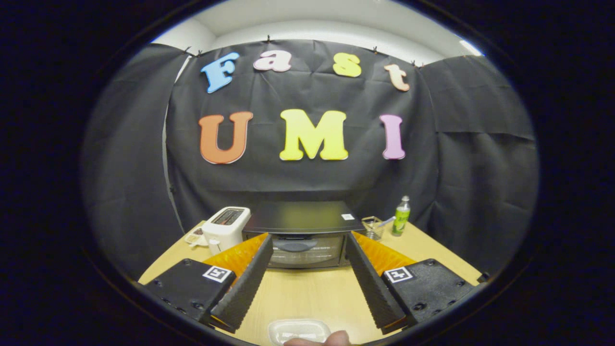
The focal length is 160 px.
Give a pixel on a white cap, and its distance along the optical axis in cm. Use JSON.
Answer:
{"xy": [405, 199], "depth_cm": 54.8}

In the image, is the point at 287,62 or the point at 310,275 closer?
the point at 310,275

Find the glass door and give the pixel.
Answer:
(301, 254)

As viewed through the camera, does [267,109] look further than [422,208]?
No

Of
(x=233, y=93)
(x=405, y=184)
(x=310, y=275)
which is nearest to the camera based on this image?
(x=310, y=275)

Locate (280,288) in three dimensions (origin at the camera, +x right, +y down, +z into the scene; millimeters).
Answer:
(-87, 364, 309)

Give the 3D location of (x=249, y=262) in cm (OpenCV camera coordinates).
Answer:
(-4.5, 7.2, 8.7)

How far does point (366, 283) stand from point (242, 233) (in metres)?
0.346

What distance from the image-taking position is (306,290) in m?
0.309

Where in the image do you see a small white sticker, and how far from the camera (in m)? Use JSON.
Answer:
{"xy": [348, 216], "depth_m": 0.450}

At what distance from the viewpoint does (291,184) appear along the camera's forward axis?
769 millimetres

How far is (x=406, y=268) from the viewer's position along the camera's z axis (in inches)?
2.41

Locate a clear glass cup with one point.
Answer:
[373,227]

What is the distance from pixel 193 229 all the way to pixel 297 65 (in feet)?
3.859

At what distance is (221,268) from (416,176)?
1.080 metres

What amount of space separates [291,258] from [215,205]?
57.6cm

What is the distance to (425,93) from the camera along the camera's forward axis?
788 mm

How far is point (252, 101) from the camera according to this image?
2.297ft

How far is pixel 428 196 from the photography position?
33.90 inches

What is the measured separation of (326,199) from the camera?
79.6cm

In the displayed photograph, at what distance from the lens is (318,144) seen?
0.782m

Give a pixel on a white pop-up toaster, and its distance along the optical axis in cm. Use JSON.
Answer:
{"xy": [225, 228], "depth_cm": 37.6}
